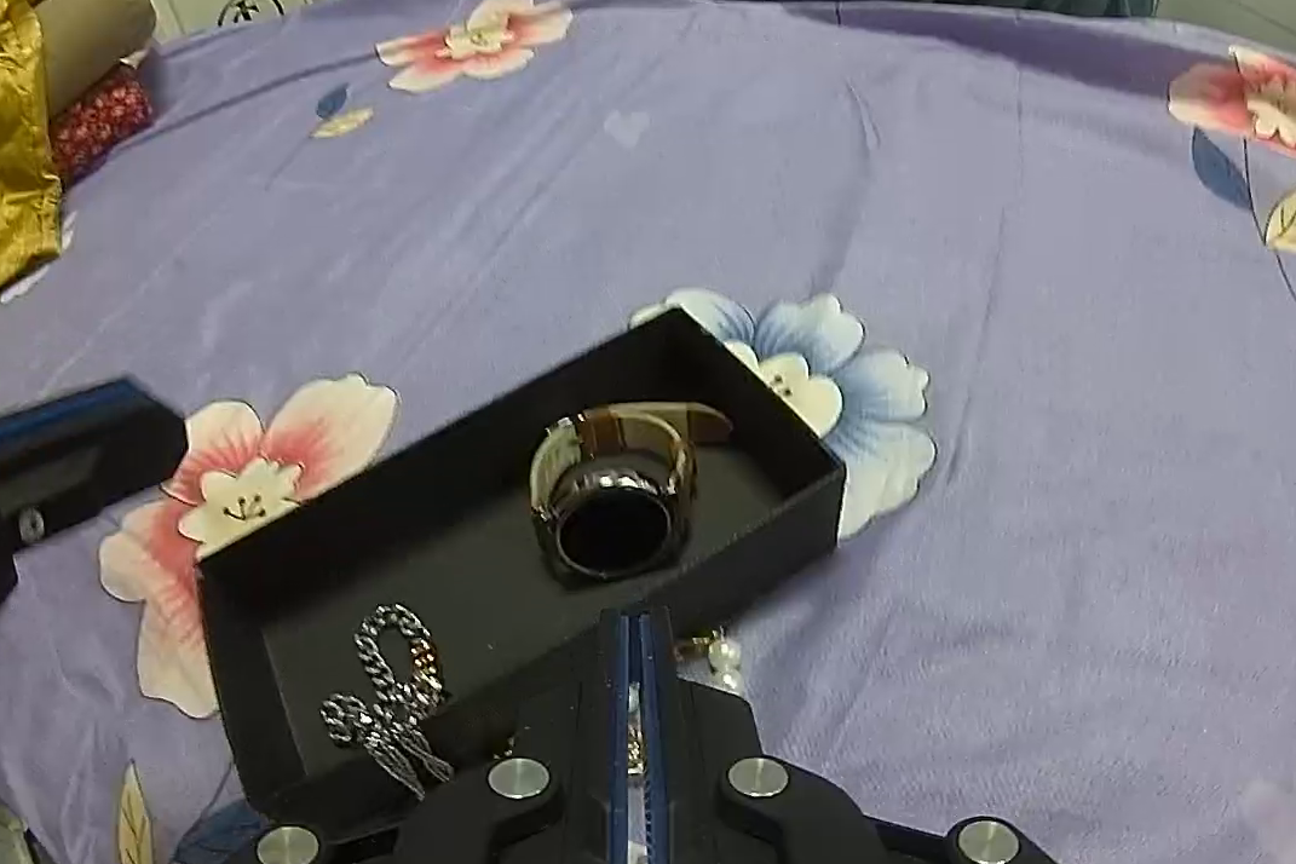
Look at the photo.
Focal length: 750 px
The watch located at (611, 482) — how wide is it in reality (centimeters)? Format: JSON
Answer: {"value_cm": 5.4}
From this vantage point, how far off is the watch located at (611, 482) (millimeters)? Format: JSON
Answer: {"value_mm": 225}
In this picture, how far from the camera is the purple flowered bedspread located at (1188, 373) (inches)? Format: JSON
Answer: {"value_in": 9.4}
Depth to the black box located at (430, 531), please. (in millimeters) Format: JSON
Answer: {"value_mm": 265}
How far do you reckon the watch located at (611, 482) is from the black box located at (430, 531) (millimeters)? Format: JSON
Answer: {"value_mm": 81}
